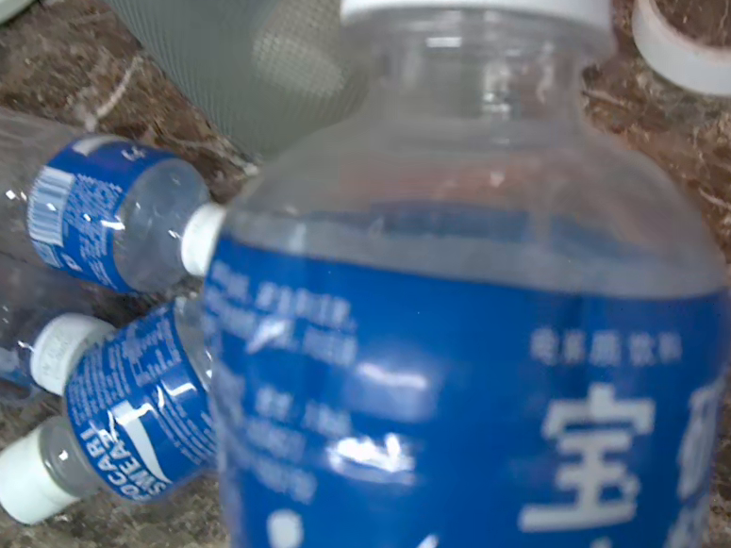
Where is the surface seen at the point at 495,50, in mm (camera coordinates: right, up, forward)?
(13, 21, 61)

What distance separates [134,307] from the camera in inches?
12.98

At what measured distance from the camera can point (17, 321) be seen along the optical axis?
290 mm

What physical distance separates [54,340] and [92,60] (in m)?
0.198

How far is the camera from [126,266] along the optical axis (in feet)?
0.956

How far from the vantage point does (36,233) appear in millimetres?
299

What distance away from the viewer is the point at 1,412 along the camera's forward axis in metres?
0.333

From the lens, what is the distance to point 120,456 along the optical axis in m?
0.249

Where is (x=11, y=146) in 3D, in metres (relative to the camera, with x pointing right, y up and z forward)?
(-0.158, 0.056, 0.312)

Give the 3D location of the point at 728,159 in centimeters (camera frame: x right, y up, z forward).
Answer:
(17.9, 5.2, 28.7)

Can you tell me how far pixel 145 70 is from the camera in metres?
0.399

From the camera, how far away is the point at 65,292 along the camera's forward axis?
305 mm

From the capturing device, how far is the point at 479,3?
5.9 cm

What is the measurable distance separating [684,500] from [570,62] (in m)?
0.041
